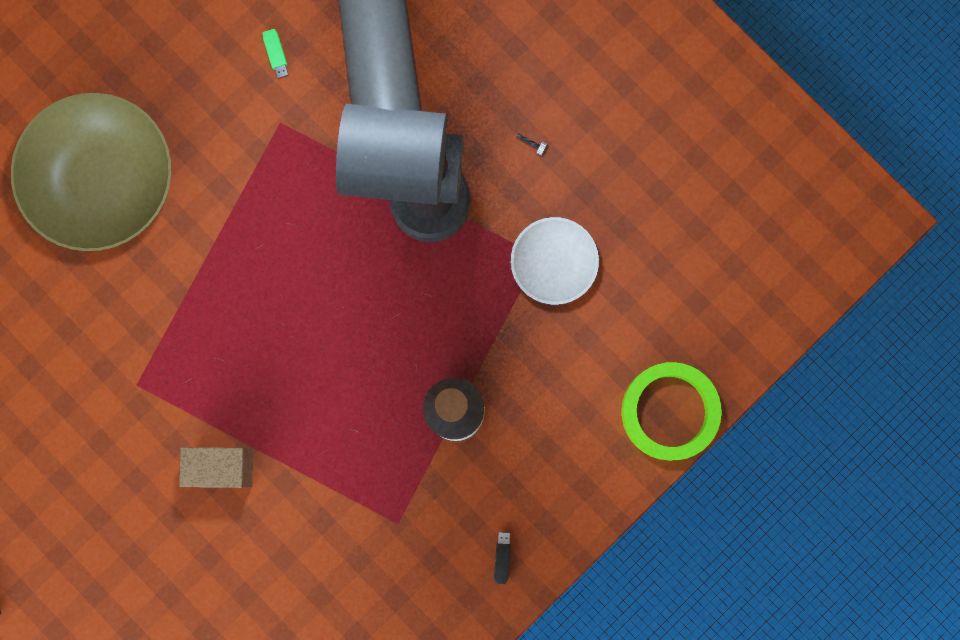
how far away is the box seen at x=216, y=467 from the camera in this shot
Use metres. 1.48 m.
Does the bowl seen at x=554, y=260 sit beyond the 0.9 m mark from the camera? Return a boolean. True
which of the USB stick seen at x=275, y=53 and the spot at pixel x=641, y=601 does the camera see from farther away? The spot at pixel x=641, y=601.
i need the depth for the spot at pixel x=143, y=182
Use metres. 1.57 m.
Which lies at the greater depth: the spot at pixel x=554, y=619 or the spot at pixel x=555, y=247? The spot at pixel x=554, y=619.
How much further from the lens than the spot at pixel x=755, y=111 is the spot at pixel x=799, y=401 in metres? 0.70 m.
